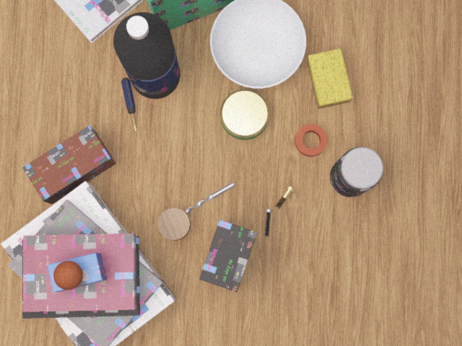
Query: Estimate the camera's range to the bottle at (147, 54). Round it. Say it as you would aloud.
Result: Four feet.
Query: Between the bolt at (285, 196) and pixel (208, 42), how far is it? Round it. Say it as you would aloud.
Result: One foot.
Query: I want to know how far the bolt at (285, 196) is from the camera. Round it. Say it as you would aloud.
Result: Five feet.
